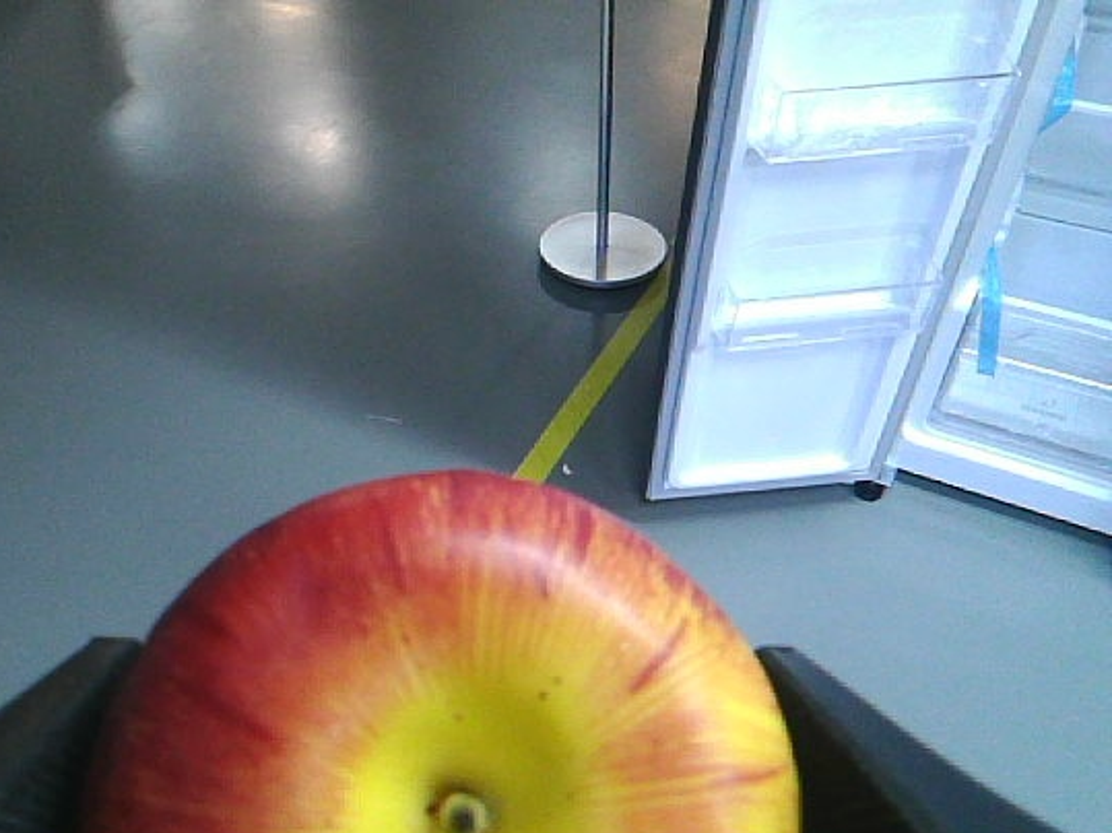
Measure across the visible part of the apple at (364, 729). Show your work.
Physical size ≈ 6.5 cm
Edges: (104, 729), (785, 729)
Apparent size = 785 - 104 = 681 px
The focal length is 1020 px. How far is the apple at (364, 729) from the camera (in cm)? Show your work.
Depth = focal length * physical size / apparent size = 1020 * 6.5 / 681 = 9.7 cm
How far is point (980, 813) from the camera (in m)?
0.084
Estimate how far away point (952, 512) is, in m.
1.634
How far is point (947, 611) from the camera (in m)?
1.497
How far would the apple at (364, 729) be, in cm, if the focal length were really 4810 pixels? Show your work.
Depth = focal length * physical size / apparent size = 4810 * 6.5 / 681 = 45.9 cm
